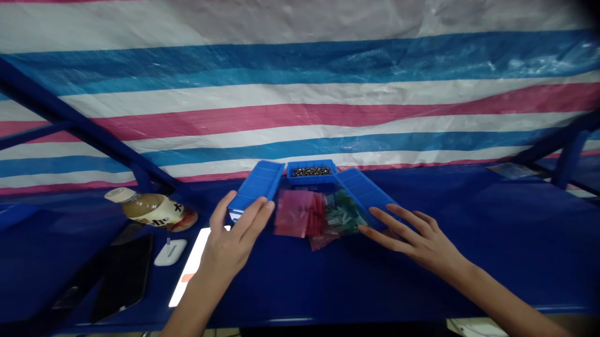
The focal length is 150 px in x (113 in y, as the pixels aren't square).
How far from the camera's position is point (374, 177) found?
1.795 ft

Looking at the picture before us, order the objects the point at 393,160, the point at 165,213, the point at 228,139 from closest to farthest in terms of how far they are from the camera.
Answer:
the point at 165,213
the point at 228,139
the point at 393,160

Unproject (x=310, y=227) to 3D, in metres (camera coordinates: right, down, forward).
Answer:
(0.023, 0.160, 0.305)

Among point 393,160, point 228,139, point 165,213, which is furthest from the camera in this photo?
point 393,160

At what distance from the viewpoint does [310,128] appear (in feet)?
1.375

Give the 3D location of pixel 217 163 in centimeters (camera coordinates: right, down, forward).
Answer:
(-26.3, -2.7, 47.4)

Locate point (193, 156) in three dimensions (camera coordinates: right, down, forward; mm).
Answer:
(-317, -53, 442)

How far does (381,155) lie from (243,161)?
17.67 inches

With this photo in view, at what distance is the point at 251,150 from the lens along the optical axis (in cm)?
44.2

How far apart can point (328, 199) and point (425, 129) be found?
0.380m

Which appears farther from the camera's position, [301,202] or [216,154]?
[216,154]

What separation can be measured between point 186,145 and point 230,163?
12.9 cm

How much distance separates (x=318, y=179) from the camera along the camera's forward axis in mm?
447

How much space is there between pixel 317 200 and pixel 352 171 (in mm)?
125

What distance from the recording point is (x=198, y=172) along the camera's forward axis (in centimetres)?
48.1

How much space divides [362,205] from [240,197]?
0.194 m

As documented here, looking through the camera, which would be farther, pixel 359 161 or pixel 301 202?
pixel 359 161

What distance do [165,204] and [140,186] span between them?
229 millimetres

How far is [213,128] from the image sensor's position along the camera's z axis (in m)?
0.363

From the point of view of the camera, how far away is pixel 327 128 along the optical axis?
0.420m

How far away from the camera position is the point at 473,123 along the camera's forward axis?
0.391 m

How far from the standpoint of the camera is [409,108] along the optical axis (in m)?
0.341

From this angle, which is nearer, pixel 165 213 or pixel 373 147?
pixel 165 213
